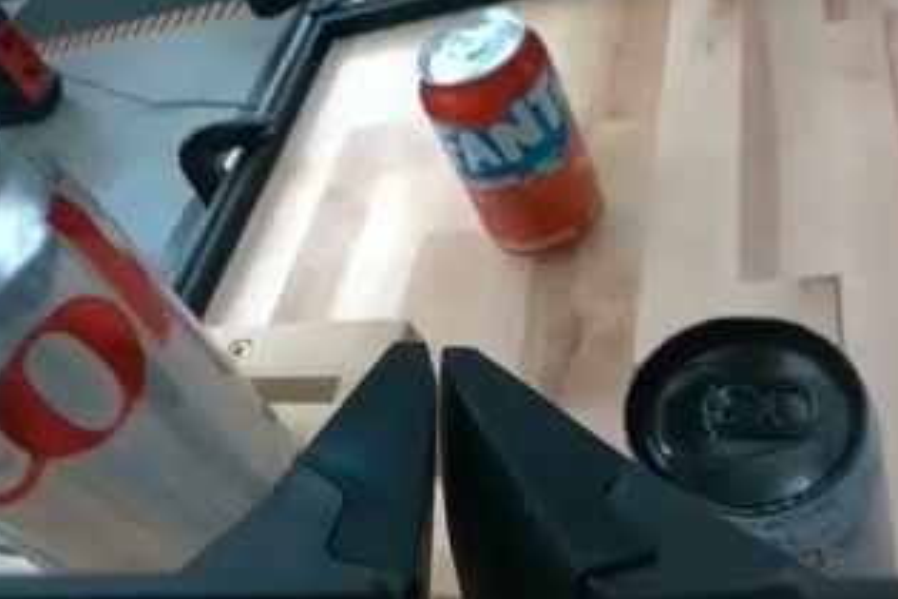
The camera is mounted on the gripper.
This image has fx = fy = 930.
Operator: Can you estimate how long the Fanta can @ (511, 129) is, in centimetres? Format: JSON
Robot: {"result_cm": 12.6}
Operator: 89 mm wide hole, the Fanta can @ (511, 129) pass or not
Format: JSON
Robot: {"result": true}
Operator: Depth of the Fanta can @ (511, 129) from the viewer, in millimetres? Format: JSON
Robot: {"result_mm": 434}
